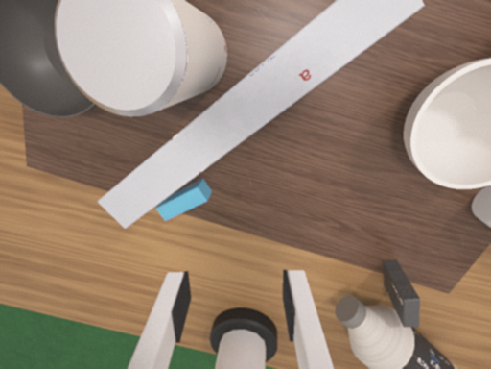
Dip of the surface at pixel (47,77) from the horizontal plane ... 47°
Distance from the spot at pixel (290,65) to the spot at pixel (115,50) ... 9 cm
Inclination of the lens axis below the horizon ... 65°
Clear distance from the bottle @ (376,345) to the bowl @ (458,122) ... 15 cm
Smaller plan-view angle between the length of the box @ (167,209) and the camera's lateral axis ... 29°
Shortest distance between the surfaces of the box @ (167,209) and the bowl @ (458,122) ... 18 cm
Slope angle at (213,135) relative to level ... 0°
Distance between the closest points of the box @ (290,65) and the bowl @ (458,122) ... 6 cm
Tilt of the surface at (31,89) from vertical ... 20°
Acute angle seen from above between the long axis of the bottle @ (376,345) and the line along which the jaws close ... 44°
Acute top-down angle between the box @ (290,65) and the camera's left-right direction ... 38°
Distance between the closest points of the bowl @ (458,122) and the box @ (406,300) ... 11 cm
